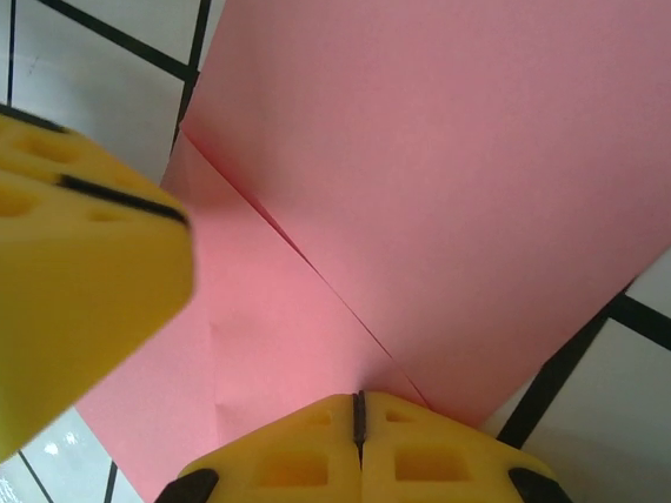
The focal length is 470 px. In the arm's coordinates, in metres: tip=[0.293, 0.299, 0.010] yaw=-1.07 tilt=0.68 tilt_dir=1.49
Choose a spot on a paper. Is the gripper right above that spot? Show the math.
Paper: pixel (446, 161)
Going straight down, the gripper lands at: (368, 415)
Gap right in the picture ≈ 0.018 m
Gap up in the picture ≈ 0.051 m
Picture right, in the arm's axes = (cos(yaw), sin(yaw)) = (cos(-1.07), sin(-1.07)) = (0.480, -0.877)
Picture up, in the arm's axes = (-sin(yaw), cos(yaw)) = (0.877, 0.480)
Move = gap right × picture right + gap up × picture up = 0.018 × (0.480, -0.877) + 0.051 × (0.877, 0.480) = (0.053, 0.009) m
New position = tip + move = (0.293, 0.299) + (0.053, 0.009) = (0.346, 0.308) m
Length of the move = √(0.053² + 0.009²) = 0.054 m
Lined up (within 0.02 m)? 0.054 ≥ 0.02, so no
